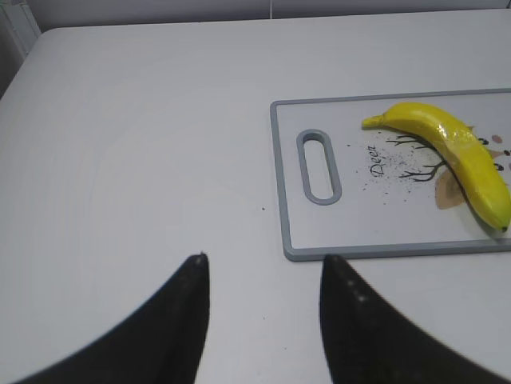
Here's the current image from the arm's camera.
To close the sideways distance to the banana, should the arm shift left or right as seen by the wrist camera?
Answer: right
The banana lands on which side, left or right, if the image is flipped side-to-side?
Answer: left
